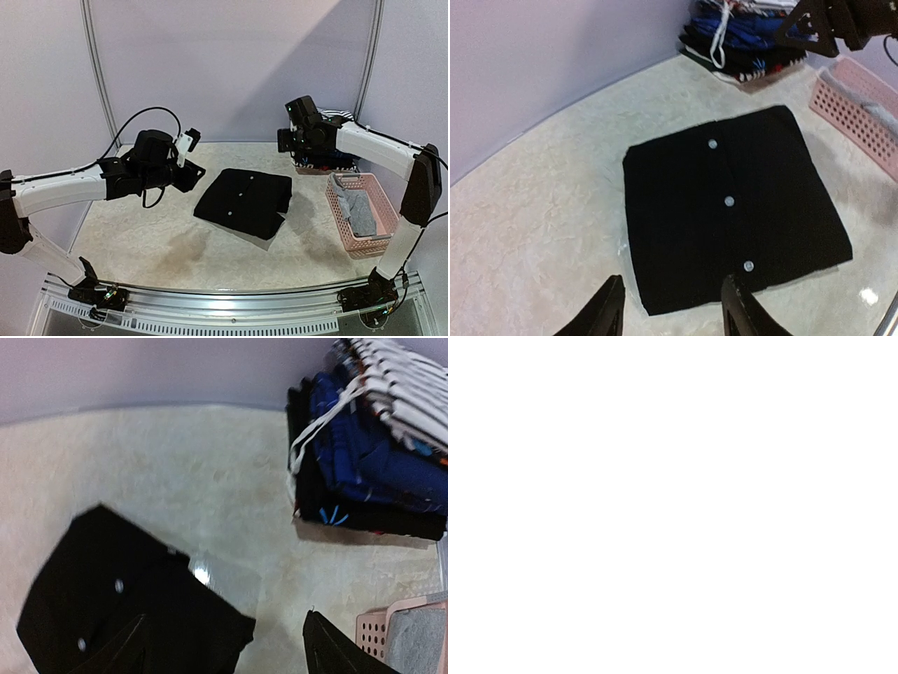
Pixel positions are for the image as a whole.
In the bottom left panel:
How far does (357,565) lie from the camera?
292 millimetres

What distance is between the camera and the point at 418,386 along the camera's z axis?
16.6cm

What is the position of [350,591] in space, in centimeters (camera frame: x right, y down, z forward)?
(16.9, 11.6, 27.8)

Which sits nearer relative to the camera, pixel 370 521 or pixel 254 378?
pixel 370 521

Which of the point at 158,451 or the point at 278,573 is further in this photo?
the point at 158,451

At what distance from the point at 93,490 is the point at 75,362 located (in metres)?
0.245

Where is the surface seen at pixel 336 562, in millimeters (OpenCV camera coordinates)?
(151, 78, 295)

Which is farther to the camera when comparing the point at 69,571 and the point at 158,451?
the point at 158,451

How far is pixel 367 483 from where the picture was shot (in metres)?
0.210

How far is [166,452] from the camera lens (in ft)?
1.203

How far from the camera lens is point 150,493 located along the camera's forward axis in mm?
339

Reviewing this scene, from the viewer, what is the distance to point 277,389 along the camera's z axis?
37.6cm

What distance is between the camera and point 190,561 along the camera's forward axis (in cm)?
29.9

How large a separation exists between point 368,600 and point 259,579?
0.533 ft

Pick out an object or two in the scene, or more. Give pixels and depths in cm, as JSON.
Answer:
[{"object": "black-and-white striped garment", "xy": [400, 387], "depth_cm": 15.5}]

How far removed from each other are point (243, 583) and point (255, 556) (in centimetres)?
3.9

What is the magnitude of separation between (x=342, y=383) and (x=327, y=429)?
0.258ft

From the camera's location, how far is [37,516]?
325 mm
